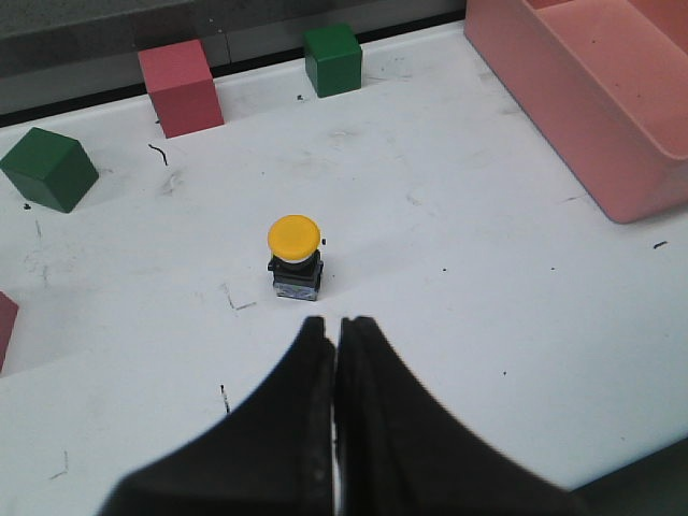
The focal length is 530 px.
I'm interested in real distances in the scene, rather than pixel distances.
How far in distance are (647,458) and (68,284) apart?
17.66 inches

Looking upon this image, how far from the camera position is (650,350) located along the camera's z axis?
0.40 m

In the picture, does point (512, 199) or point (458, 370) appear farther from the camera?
point (512, 199)

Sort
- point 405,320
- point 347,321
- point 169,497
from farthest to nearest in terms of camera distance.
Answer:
point 405,320, point 347,321, point 169,497

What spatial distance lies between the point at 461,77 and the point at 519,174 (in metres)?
0.14

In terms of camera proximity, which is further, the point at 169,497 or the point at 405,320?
the point at 405,320

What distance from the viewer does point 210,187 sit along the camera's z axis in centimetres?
48.8

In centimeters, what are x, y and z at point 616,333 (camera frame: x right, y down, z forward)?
(20.8, 7.7, 40.8)

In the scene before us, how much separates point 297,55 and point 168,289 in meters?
0.30

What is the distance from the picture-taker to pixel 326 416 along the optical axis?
8.2 centimetres

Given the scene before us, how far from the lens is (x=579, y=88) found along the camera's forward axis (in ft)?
1.47

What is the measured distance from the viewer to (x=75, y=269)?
43.7cm

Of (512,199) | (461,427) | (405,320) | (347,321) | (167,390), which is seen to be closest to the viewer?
(461,427)

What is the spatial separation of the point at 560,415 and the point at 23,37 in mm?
533

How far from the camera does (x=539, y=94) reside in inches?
19.88

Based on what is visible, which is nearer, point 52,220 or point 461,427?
point 461,427

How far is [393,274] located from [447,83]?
0.803 feet

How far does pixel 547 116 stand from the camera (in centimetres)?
50.5

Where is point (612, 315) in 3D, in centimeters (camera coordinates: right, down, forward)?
(21.0, 6.4, 41.7)

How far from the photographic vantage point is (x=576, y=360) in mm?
395

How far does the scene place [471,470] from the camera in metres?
0.06

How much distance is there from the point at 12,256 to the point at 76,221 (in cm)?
5.6

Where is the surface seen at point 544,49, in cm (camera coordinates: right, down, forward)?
(17.8, -16.4, 47.4)
